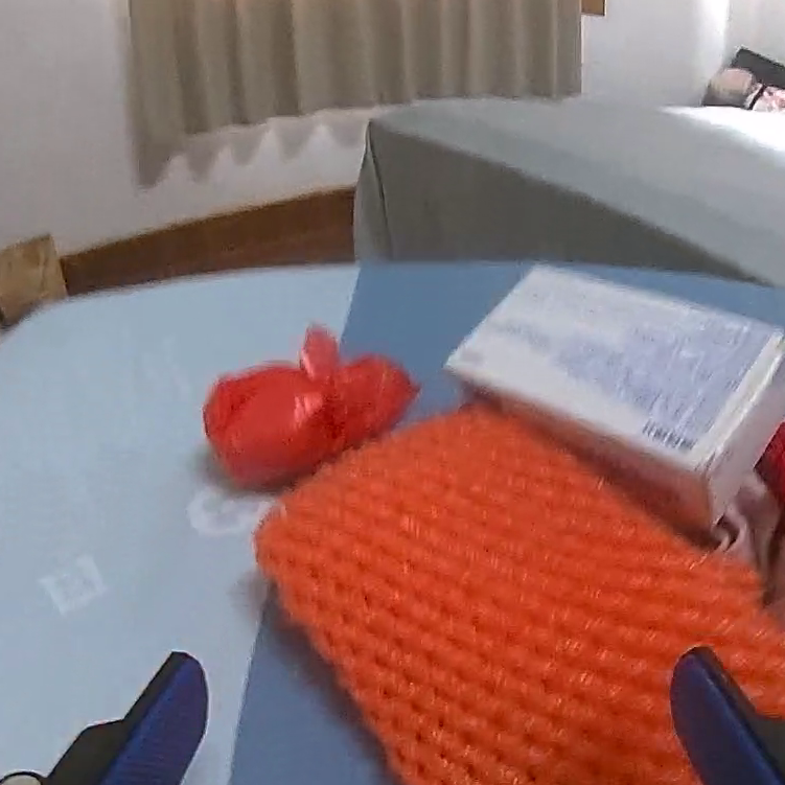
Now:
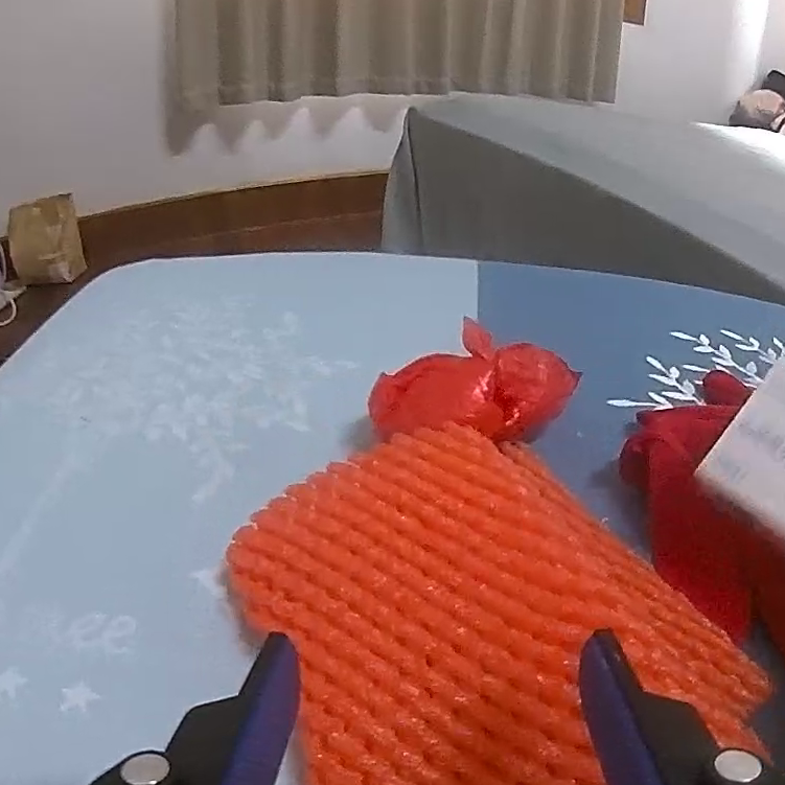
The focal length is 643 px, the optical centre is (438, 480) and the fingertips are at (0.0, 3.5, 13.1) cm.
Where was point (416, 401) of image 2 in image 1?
[247, 421]
